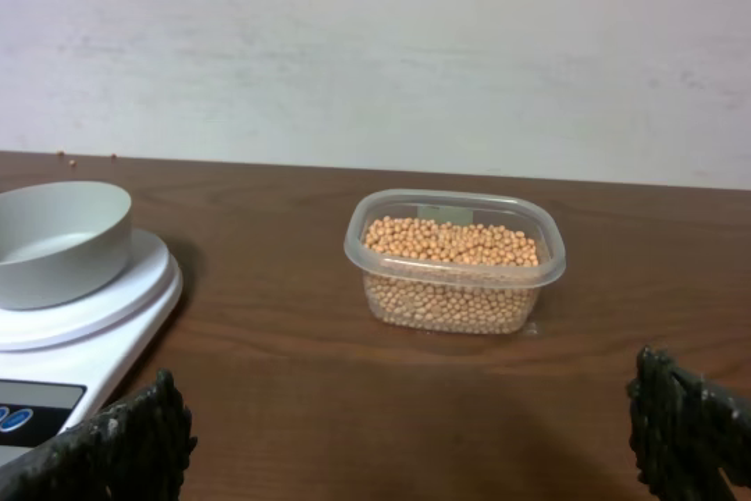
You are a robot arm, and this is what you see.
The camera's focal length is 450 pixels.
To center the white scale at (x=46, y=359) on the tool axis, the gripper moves 22 cm left and 11 cm down.
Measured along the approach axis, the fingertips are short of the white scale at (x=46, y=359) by 15 cm.
